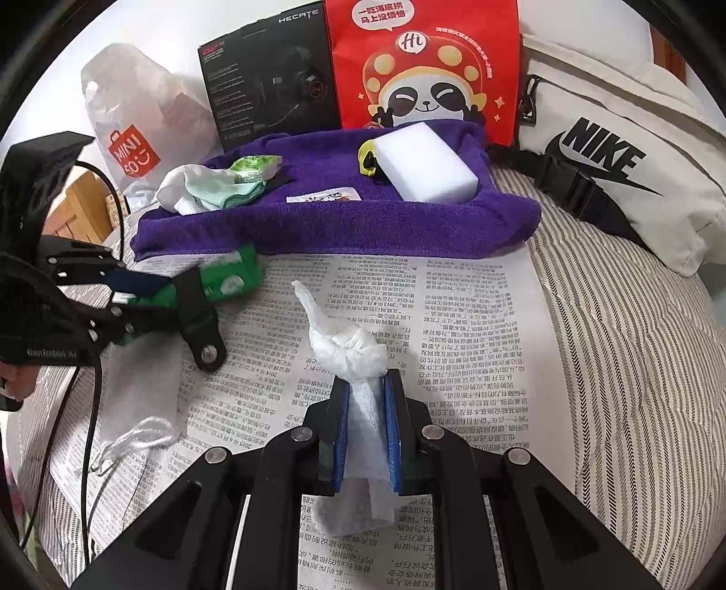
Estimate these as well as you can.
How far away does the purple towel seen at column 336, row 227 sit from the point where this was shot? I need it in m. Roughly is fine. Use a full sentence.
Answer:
Seen from the camera, the purple towel seen at column 336, row 227 lies at a depth of 0.18m.
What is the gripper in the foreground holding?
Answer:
A twisted white tissue
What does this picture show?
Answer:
It shows a black gripper pinching a white tissue over printed paper, with a purple towel and several bags and a box behind it.
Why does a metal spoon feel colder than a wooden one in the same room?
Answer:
Metal conducts heat away from your hand faster than wood does.
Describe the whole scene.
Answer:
Sheets of printed paper are spread over a striped cloth, and a black gripper holds a twisted white tissue above them while another black gripper on the left is near a green item. Behind the paper is a purple towel with a white block and some small packets and cloth-like items on it. At the back are a white plastic bag, a black box, a red bag with a cartoon panda and a pale Nike bag.
